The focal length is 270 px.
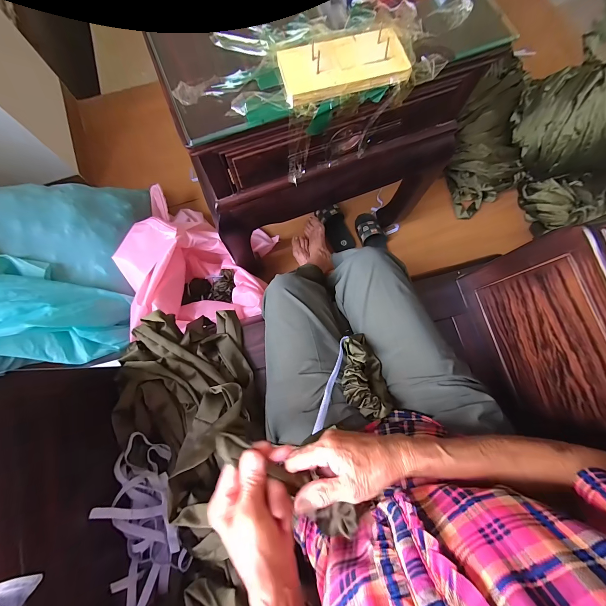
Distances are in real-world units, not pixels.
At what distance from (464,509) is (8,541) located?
1.402 feet

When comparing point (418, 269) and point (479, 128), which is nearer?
point (479, 128)

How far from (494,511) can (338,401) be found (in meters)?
0.228

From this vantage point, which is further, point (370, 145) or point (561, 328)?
point (370, 145)

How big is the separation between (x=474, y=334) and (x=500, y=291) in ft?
0.368

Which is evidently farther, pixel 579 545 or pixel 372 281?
pixel 372 281

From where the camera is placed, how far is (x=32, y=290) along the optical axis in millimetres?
576

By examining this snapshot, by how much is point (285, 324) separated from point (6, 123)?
3.397 ft

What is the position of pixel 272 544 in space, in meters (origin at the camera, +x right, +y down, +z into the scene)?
(-0.028, 0.218, 0.246)

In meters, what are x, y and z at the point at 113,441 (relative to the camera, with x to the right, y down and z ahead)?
(-0.293, 0.213, 0.423)

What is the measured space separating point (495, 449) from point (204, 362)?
42.6cm

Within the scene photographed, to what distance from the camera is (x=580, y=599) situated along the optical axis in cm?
15.7

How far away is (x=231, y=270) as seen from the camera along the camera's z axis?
0.841 metres

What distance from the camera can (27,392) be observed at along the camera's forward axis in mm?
316

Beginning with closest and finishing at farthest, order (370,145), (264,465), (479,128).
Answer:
1. (264,465)
2. (370,145)
3. (479,128)

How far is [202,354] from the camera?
48.5cm

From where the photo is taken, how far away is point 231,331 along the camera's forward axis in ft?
1.701

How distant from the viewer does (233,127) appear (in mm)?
413

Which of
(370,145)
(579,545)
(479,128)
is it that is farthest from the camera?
(479,128)

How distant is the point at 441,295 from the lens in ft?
1.909

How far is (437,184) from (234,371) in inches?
52.62

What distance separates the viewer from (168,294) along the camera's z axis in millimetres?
741

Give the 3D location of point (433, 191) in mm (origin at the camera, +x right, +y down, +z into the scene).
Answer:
(645, -552, 1353)
